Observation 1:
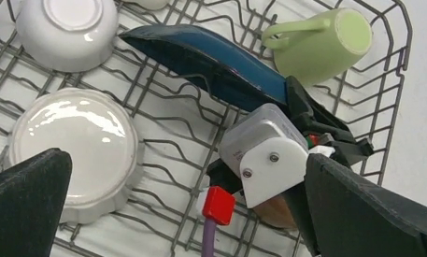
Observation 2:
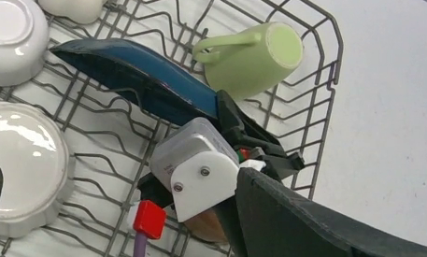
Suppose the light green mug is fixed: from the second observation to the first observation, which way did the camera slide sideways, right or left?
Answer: left
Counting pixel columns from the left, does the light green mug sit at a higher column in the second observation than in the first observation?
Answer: no
